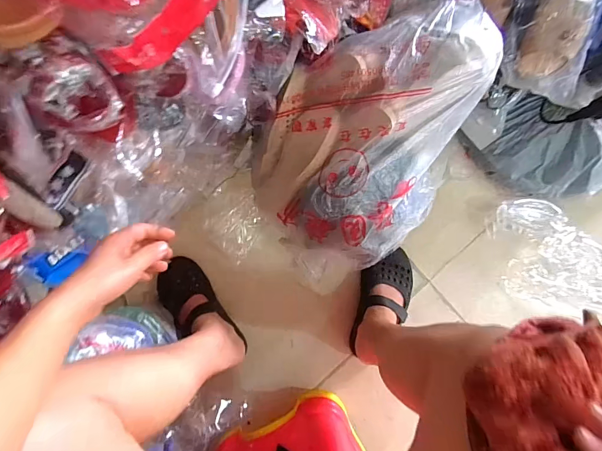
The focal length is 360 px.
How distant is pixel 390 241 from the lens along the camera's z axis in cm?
62.8

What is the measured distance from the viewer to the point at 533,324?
0.35 meters

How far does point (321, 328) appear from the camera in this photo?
766 mm

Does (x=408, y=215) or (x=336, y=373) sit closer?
(x=408, y=215)

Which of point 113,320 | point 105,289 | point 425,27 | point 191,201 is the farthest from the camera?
point 191,201

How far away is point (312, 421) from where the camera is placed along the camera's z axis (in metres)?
0.66

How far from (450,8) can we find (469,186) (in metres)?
0.37

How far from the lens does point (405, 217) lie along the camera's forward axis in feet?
2.04

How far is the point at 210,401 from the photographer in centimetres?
71.5

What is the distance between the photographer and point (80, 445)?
1.087ft

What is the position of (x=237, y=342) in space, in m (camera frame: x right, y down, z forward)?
(-0.122, 0.224, 0.696)

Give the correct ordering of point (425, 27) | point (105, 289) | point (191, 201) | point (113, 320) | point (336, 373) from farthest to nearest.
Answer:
point (336, 373), point (191, 201), point (113, 320), point (425, 27), point (105, 289)

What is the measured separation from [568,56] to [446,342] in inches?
21.21

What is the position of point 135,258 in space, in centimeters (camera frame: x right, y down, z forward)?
(-17.8, 3.5, 38.1)

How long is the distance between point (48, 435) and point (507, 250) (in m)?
0.83

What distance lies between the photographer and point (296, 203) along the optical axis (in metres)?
0.62

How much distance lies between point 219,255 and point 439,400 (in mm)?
491

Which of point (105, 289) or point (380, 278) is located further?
point (380, 278)

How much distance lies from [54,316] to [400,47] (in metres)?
0.55

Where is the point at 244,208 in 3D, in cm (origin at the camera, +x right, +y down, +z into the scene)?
(-11.7, -3.5, 73.5)

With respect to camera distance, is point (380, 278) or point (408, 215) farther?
point (380, 278)

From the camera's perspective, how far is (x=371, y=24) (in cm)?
59.0

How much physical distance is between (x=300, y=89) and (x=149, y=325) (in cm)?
48.6
